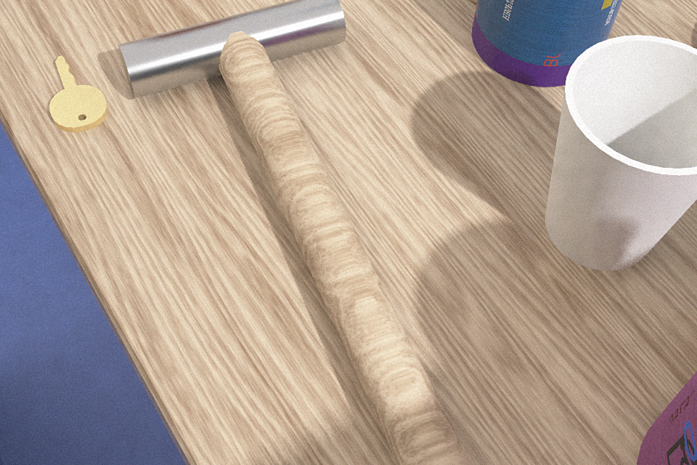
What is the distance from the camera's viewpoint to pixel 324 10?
0.45m

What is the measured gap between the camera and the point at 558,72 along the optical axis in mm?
447

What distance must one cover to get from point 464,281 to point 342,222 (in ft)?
0.20

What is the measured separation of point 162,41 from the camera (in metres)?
0.43

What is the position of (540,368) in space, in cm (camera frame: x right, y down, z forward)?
(7.9, 5.6, 37.0)

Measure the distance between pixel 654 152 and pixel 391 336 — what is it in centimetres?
14.8

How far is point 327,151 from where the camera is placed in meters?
0.43

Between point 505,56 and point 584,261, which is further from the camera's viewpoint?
point 505,56

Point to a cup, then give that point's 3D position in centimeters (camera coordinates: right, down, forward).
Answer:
(640,124), at (12.7, -4.7, 39.0)

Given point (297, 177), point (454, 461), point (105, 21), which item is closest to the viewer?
point (454, 461)

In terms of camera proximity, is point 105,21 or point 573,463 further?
point 105,21

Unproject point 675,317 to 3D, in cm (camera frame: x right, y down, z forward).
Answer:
(14.1, 3.6, 38.6)

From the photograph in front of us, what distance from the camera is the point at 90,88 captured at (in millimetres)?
441

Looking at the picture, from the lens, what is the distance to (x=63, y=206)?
40.6 centimetres

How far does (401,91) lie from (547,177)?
8.6cm

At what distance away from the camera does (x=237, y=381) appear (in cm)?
36.2

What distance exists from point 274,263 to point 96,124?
11.7 centimetres

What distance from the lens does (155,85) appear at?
43.1 cm
